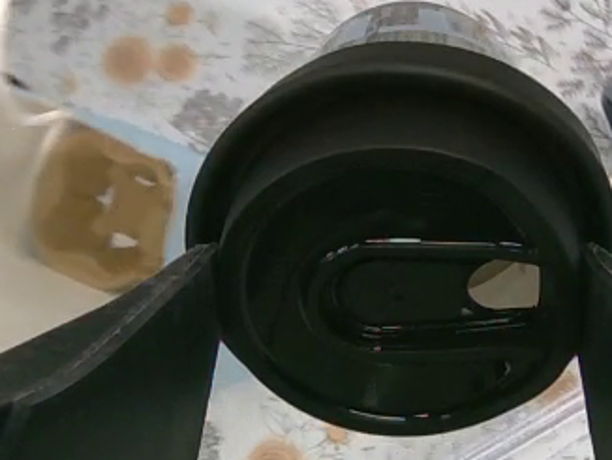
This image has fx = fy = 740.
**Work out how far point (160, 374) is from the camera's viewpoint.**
about 11.4 cm

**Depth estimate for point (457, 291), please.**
about 13.7 cm

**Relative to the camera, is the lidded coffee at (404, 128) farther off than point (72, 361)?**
yes

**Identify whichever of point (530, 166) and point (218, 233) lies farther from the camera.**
point (218, 233)

